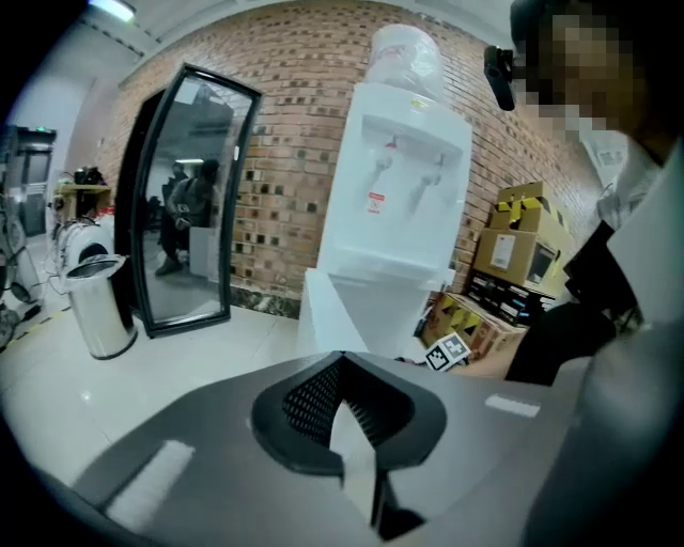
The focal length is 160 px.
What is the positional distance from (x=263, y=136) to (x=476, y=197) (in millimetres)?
1122

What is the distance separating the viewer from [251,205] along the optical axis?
26.80 inches

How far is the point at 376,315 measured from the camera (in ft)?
1.329

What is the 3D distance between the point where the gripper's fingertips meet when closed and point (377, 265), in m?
0.242

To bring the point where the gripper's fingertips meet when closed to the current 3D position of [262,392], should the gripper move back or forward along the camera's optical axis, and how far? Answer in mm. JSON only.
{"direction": "back", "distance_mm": 57}

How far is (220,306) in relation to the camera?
620mm

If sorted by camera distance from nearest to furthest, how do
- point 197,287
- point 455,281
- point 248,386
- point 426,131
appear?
point 248,386 → point 426,131 → point 197,287 → point 455,281

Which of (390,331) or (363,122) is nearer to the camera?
(363,122)

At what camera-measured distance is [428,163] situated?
0.998 ft

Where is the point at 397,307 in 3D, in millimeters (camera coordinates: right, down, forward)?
(141, 92, 399)

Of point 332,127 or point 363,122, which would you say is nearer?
point 363,122

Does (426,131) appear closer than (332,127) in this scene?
Yes

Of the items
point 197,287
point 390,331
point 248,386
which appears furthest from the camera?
point 197,287

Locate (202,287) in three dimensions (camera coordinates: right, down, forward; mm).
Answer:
(-588, 69, 552)

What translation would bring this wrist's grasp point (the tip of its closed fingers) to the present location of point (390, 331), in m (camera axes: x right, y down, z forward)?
(0.126, 0.114, 0.311)

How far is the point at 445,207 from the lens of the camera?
0.326 meters

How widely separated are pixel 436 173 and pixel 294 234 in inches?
23.91

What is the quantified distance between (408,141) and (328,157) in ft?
1.504

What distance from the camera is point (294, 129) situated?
59.2 centimetres

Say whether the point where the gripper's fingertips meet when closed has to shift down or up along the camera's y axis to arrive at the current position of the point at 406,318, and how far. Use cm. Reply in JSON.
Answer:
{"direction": "down", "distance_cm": 7.5}

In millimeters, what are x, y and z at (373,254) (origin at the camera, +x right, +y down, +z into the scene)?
(65, -35, 332)

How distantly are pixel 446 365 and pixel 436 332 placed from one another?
50.2 centimetres

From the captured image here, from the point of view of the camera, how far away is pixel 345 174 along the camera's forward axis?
0.291 m

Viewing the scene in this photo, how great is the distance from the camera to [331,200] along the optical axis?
0.300 metres

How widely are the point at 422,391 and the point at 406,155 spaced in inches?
16.12

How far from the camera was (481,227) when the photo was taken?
704 millimetres

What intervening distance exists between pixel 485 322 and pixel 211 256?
3.586 ft
